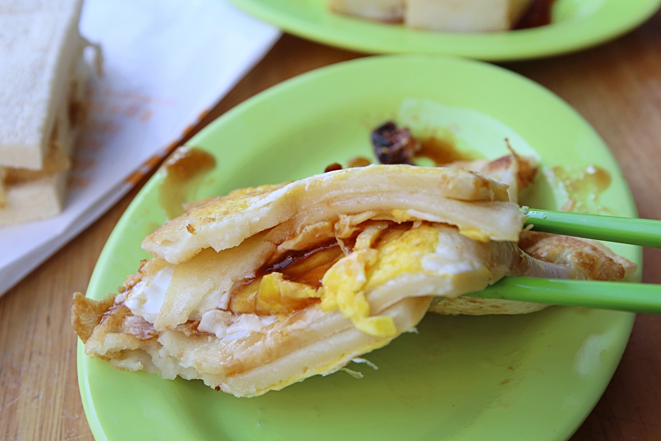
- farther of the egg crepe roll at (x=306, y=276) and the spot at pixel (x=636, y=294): the egg crepe roll at (x=306, y=276)
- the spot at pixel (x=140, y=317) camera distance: 189 millimeters
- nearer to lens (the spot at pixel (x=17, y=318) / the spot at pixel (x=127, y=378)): the spot at pixel (x=127, y=378)
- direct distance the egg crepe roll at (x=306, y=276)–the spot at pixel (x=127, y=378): 55 millimeters
